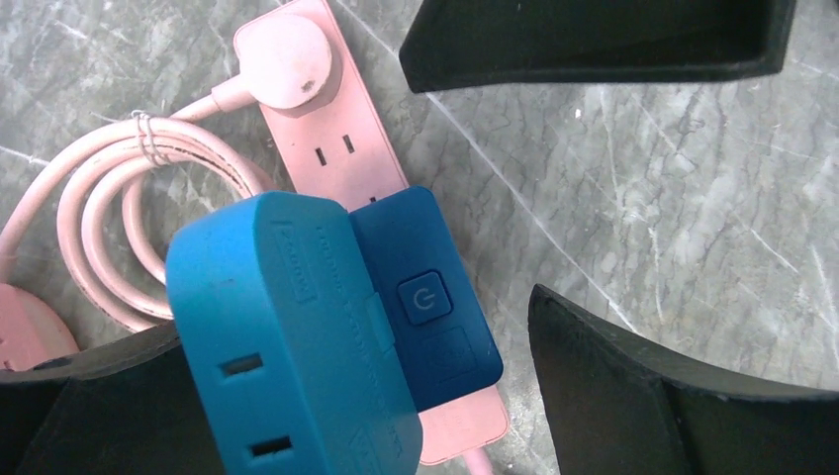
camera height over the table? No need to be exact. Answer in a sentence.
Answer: It's 8 inches up.
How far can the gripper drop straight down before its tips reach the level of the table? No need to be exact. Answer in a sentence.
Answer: I'd estimate 2 inches.
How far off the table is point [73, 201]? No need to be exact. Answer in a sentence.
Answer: Its height is 1 inch.
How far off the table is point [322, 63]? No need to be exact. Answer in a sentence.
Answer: It's 2 inches up.
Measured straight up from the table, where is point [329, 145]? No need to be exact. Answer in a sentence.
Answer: Its height is 1 inch.
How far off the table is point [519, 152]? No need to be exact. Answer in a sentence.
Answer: Its height is 0 inches.
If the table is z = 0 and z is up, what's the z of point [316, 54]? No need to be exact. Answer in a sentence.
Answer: It's 2 inches up.
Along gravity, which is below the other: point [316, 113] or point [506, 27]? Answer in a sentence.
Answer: It's point [316, 113].
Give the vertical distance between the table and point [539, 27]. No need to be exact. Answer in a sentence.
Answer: It's 4 inches up.
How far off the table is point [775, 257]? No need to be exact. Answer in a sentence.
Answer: It's 0 inches up.
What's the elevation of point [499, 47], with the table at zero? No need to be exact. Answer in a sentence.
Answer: Its height is 4 inches.
